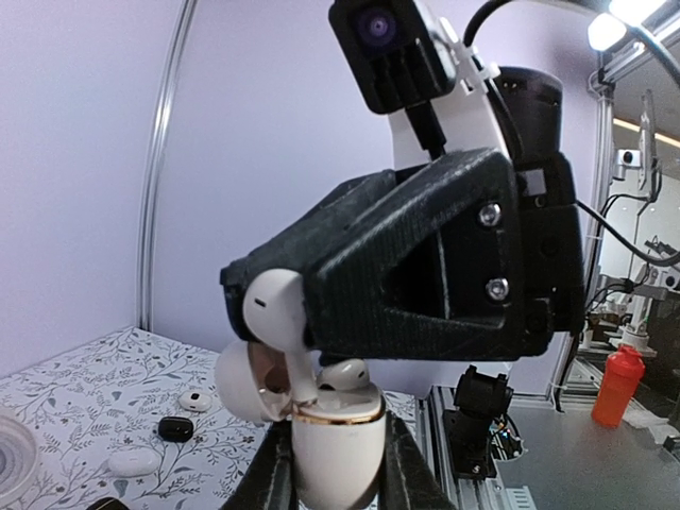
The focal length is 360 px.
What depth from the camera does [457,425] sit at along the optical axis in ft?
1.702

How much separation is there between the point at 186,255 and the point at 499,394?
0.728 metres

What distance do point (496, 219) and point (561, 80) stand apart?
2.570 feet

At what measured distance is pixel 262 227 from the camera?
787mm

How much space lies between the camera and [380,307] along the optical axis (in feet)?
0.219

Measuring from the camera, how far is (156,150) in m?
0.802

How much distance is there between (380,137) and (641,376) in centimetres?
75.3

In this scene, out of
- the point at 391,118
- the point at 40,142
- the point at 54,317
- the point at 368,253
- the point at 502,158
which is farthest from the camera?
the point at 54,317

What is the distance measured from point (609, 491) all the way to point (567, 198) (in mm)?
586

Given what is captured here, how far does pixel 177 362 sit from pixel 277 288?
2.408 ft

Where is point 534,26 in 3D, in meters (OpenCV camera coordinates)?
(0.444, -0.501, 0.621)

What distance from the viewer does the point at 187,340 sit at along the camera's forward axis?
0.846 m

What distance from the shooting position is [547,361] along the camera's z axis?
69.9 cm

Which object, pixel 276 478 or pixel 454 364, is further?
pixel 454 364

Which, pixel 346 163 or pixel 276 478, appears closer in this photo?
pixel 276 478

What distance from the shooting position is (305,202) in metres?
0.756

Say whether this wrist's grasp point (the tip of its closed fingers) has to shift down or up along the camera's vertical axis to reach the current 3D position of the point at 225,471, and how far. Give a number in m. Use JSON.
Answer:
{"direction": "down", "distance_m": 0.242}

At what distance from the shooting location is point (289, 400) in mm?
76

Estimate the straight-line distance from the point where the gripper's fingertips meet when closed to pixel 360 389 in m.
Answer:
0.025

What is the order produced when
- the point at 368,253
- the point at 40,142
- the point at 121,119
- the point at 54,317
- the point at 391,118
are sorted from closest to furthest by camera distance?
1. the point at 368,253
2. the point at 391,118
3. the point at 40,142
4. the point at 54,317
5. the point at 121,119

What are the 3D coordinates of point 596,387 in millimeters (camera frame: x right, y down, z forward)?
(697, 369, 752)

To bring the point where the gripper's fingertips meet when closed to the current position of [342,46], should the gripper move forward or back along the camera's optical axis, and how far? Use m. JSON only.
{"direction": "forward", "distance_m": 0.028}

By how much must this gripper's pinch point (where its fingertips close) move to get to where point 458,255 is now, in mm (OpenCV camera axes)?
(34, -50, 3)

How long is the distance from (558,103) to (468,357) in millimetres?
154

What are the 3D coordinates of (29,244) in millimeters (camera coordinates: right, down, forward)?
(-550, -8, 487)

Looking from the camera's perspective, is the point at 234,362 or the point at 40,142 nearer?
the point at 234,362

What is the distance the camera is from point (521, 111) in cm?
16.0
